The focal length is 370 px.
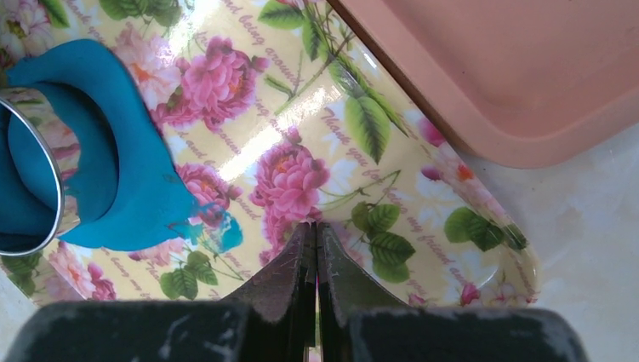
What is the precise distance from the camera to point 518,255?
0.129m

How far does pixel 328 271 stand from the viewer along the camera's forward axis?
0.093 m

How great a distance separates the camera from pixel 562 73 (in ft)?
0.335

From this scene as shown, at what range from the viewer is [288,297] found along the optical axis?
7.6 cm

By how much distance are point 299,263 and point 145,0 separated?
11.9 cm

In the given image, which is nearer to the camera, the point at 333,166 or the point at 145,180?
the point at 333,166

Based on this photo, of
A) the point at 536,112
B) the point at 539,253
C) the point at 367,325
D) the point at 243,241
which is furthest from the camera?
the point at 243,241

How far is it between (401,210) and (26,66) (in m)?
0.173

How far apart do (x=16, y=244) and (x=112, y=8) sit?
0.341 ft

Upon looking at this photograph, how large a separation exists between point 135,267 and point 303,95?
0.122 metres

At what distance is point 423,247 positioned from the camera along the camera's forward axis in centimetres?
13.9

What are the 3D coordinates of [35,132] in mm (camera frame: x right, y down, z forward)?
(-101, -17, 132)

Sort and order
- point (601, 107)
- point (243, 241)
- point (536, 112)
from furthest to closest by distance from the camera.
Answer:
point (243, 241) > point (536, 112) > point (601, 107)

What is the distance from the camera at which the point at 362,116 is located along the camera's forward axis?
0.431 feet

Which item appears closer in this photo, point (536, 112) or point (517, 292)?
point (536, 112)

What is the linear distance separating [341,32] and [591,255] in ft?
0.383

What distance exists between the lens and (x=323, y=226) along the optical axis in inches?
5.41

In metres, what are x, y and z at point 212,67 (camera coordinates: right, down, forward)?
(-0.041, -0.043, 0.141)

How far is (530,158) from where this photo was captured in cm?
8.9

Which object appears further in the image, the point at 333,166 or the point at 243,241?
the point at 243,241

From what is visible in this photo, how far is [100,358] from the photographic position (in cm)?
3.1

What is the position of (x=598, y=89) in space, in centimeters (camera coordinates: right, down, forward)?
(7.0, -2.3, 9.0)

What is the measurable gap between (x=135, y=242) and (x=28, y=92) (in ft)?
0.247
